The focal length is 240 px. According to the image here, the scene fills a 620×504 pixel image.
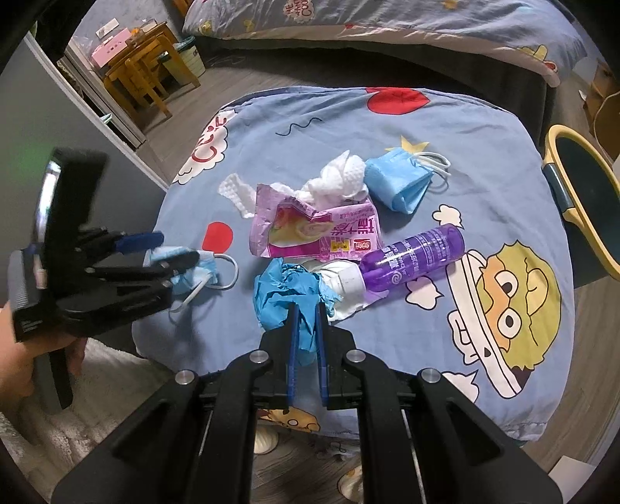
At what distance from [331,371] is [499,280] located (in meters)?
0.19

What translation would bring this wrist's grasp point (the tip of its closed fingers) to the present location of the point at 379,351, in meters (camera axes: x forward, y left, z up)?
(0.040, -0.055, -0.039)

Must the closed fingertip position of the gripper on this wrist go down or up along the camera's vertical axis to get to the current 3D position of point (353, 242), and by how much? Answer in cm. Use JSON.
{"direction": "up", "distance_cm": 4.7}

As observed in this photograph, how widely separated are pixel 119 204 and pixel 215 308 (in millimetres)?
211

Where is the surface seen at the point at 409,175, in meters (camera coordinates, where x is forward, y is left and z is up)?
(0.189, -0.091, 0.069)

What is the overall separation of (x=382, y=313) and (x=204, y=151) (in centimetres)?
30.1

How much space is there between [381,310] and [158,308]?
16.6cm

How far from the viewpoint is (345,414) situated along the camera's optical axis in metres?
0.16

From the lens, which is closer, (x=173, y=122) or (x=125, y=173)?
(x=125, y=173)

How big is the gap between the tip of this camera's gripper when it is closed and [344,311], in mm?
62

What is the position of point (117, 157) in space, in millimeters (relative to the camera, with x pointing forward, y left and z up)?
(214, 241, 123)

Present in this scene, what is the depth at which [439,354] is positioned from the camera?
15.5 cm

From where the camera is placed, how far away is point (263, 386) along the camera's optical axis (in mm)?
64

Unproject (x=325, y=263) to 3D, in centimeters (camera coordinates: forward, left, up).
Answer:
(19.7, -1.6, -0.8)

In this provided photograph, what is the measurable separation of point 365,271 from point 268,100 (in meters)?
0.29

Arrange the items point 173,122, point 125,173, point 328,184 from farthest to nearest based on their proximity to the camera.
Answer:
1. point 173,122
2. point 125,173
3. point 328,184

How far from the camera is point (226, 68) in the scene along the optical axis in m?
0.99

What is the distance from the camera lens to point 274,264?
0.16 metres

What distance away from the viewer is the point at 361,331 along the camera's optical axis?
0.589 ft

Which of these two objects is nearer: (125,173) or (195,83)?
(125,173)

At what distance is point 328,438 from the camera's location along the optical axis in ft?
0.96

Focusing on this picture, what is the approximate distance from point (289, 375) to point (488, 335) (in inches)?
7.06

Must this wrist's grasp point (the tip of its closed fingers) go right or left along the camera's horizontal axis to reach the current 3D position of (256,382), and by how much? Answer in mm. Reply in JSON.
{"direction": "left", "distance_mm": 17}

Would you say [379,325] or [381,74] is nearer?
[379,325]

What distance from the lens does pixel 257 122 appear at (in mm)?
298

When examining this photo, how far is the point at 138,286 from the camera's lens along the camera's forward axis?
0.13 meters

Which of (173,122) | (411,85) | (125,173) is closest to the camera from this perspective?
(125,173)
